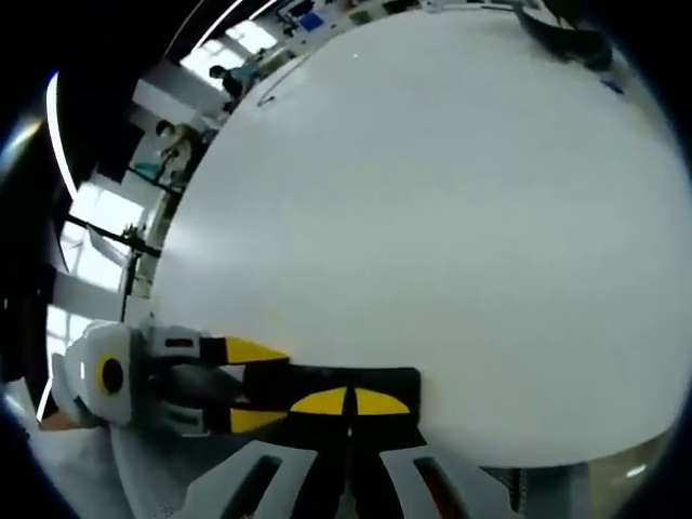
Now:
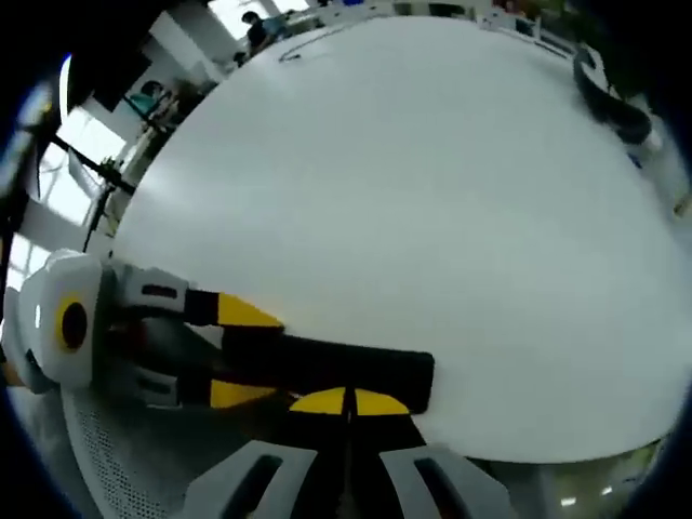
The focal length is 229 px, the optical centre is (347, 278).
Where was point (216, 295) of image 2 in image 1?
[223, 340]
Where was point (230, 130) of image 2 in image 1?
[228, 186]
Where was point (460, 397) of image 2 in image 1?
[457, 406]
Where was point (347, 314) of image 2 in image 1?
[338, 338]
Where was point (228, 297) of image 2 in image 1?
[234, 340]
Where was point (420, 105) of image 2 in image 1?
[379, 115]
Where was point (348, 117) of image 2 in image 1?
[319, 149]
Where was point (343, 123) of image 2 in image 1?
[315, 157]
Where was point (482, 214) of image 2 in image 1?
[454, 207]
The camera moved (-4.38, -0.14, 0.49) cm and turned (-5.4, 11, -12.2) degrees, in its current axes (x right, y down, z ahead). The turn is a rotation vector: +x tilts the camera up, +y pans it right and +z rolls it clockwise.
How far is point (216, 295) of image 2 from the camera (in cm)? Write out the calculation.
In image 1: (223, 340)
Lens distortion: too large to triangulate
Depth by eye ~ 12.4 cm
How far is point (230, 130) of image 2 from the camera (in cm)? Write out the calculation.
In image 1: (228, 186)
Lens distortion: too large to triangulate
Depth by eye ~ 30.4 cm
